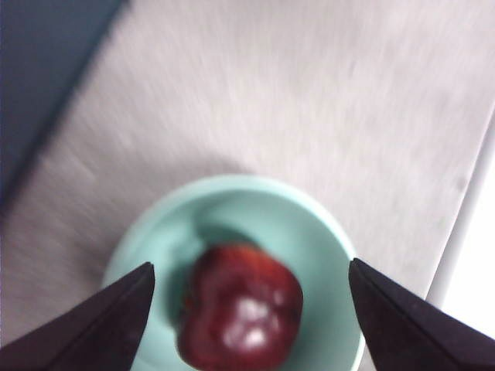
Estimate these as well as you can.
Tool tip moves 1 in along its heading. Still short of the pale green bowl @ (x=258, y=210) afterwards?
Answer: Yes
